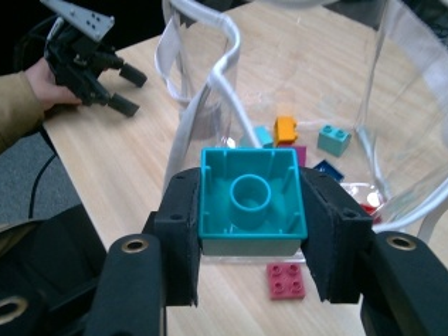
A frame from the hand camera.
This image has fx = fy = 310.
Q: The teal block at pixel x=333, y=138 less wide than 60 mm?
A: yes
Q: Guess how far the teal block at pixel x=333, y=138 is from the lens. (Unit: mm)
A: 372
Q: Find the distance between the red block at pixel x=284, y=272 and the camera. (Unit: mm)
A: 288
